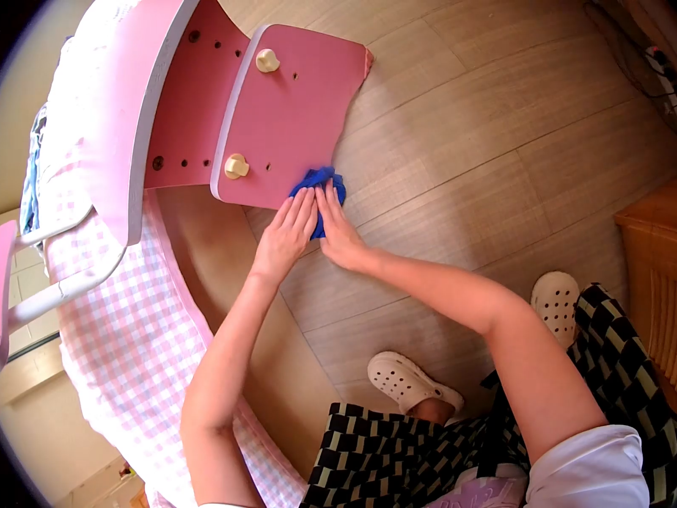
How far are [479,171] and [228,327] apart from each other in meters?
0.461

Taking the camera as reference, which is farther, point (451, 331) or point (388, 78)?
point (451, 331)

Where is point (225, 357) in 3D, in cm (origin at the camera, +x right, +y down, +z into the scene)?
(-14.7, 13.0, 29.3)

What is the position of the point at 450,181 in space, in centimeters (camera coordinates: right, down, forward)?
(19.4, -12.8, 41.4)

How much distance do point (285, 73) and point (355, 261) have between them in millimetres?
288

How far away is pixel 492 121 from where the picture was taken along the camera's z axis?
34.9 centimetres

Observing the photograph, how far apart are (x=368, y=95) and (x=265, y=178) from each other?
0.896 feet

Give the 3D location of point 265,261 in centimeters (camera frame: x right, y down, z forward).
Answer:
(-10.7, 1.0, 36.9)

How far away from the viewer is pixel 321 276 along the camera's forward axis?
582 mm

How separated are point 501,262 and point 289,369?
502 millimetres

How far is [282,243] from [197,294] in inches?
8.58

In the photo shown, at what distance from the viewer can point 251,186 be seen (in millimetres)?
314

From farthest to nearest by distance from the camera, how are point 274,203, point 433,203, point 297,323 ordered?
point 297,323, point 433,203, point 274,203

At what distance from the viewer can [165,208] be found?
45.7 centimetres

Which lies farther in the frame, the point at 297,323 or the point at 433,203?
the point at 297,323

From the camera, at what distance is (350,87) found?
399 mm

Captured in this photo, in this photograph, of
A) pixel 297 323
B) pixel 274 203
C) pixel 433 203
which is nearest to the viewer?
pixel 274 203

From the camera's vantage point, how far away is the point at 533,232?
0.363 meters

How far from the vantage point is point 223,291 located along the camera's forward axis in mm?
495

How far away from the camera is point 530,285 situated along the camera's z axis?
0.387m

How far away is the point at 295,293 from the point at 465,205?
1.402ft

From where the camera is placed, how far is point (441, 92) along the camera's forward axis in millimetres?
375
